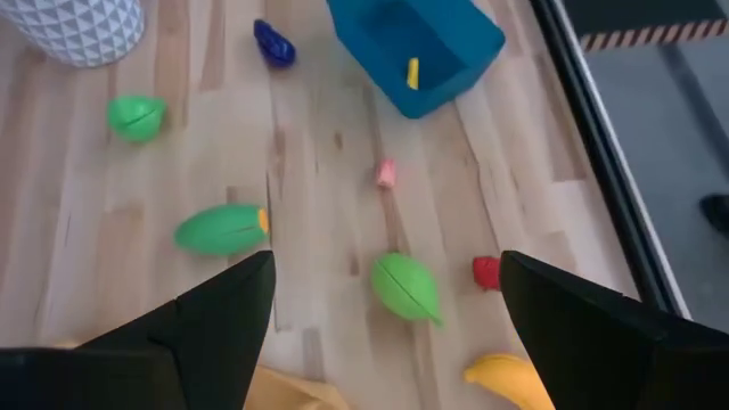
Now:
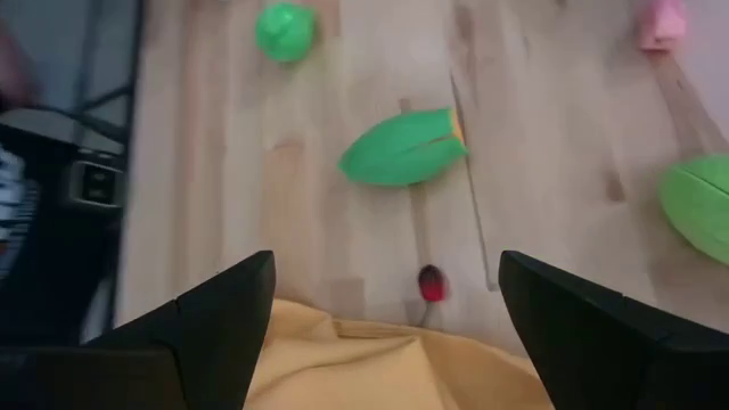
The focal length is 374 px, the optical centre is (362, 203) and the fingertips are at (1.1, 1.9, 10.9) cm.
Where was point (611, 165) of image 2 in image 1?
[353, 252]
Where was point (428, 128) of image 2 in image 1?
[244, 219]
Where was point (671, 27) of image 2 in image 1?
[386, 177]
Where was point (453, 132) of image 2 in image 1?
[260, 224]
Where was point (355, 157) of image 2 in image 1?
[188, 231]
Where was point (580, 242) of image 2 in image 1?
[332, 299]
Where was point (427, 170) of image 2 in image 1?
[241, 246]
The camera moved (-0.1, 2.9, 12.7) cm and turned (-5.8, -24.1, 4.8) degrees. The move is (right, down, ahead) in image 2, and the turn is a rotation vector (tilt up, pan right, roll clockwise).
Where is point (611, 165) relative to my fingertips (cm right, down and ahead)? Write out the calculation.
Same point in image 1: (353, 252)
Lens distortion: small
With the camera's turn undone = (353, 252) rotated by (5.8, 24.1, -4.8) degrees = (521, 209)
Disparity in x = 521 - 611 = -90 px
Pixels from centre = 521 - 362 = 159 px
Depth = (focal length * move right - pixels from centre * move ahead) / disparity = (374 * (-0.1) - 159 * 12.7) / (-90) = (-37.4 - 2019.3) / (-90) = -2056.7 / (-90) = 22.9 cm
Right of the camera ~ 15.4 cm
Down from the camera ~ -2.3 cm
From the fingertips = (right, down, depth) - fingertips = (15.4, -2.3, 22.9) - (1.1, 1.9, 10.9) = (14.3, -4.2, 12.0) cm
Between the fingers? no
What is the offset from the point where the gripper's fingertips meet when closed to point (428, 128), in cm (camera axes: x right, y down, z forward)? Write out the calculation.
Same point in image 1: (244, 219)
Lens distortion: small
With the camera's turn undone = (244, 219) rotated by (5.8, 24.1, -4.8) degrees = (405, 184)
Disparity in y = 184 - 128 = 56 px
Pixels from centre = 184 - 203 = -19 px
Depth = (focal length * move down - pixels from centre * move ahead) / disparity = (374 * 2.9 - (-19) * 12.7) / 56 = (1084.6 - (-241.3)) / 56 = 1325.9 / 56 = 23.7 cm
Right of the camera = (x - centre x) * depth / focal length = (428 - 362) * 23.7 / 374 = 4.2 cm
Down from the camera = (y - centre y) * depth / focal length = (128 - 203) * 23.7 / 374 = -4.8 cm
From the fingertips = (right, down, depth) - fingertips = (4.2, -4.8, 23.7) - (1.1, 1.9, 10.9) = (3.1, -6.7, 12.8) cm
Between the fingers? no
